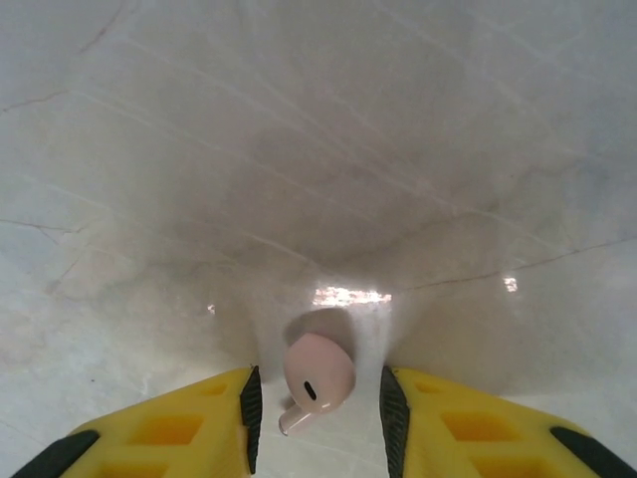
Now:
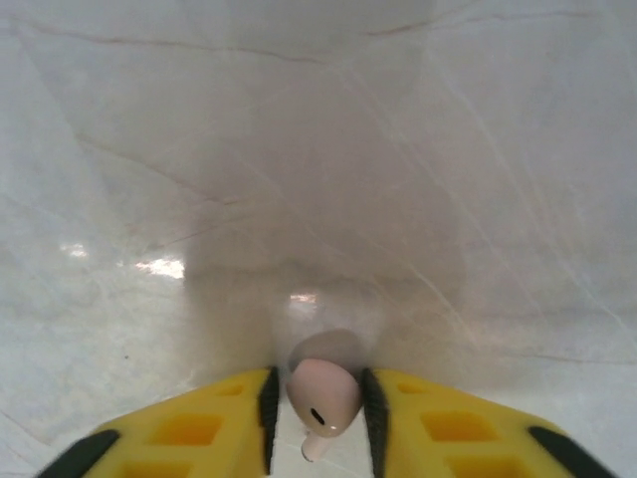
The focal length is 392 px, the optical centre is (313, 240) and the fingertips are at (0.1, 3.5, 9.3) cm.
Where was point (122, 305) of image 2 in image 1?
[65, 338]
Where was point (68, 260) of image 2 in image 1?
[11, 312]
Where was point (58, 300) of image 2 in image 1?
[24, 347]
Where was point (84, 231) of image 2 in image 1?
[5, 288]
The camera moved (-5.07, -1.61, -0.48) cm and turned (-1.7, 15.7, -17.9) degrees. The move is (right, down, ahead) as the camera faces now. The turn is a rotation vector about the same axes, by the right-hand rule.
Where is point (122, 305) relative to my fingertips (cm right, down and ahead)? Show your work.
In image 1: (65, 338)
Lens distortion: small
With the camera's turn undone = (65, 338) rotated by (1.7, -15.7, 17.9) degrees = (-143, 229)
Shift in x = -143 − 122 = -265 px
Pixels from centre = -143 − 313 = -456 px
Depth = (focal length × move right − pixels from centre × move ahead) / shift = (392 × (-5.07) − (-456) × (-0.48)) / (-265) = (-1987.44 − 218.88) / (-265) = -2206.32 / (-265) = 8.3 cm
Right of the camera = (x − centre x) × depth / focal length = (122 − 313) × 8.3 / 392 = -4.0 cm
Down from the camera = (y − centre y) × depth / focal length = (305 − 240) × 8.3 / 392 = 1.4 cm
Offset = (right, down, depth) − fingertips = (-4.0, 1.4, 8.3) − (0.1, 3.5, 9.3) = (-4.1, -2.1, -1.0) cm
Would the fingertips close on that exact spot? no
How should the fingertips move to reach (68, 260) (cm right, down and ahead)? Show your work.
In image 1: (11, 312)
Lens distortion: small
With the camera's turn undone = (11, 312) rotated by (1.7, -15.7, 17.9) degrees = (-221, 174)
Shift in x = -221 − 68 = -289 px
Pixels from centre = -221 − 313 = -534 px
Depth = (focal length × move right − pixels from centre × move ahead) / shift = (392 × (-5.07) − (-534) × (-0.48)) / (-289) = (-1987.44 − 256.32) / (-289) = -2243.76 / (-289) = 7.8 cm
Right of the camera = (x − centre x) × depth / focal length = (68 − 313) × 7.8 / 392 = -4.9 cm
Down from the camera = (y − centre y) × depth / focal length = (260 − 240) × 7.8 / 392 = 0.4 cm
Offset = (right, down, depth) − fingertips = (-4.9, 0.4, 7.8) − (0.1, 3.5, 9.3) = (-5.0, -3.1, -1.5) cm
Would the fingertips close on that exact spot? no
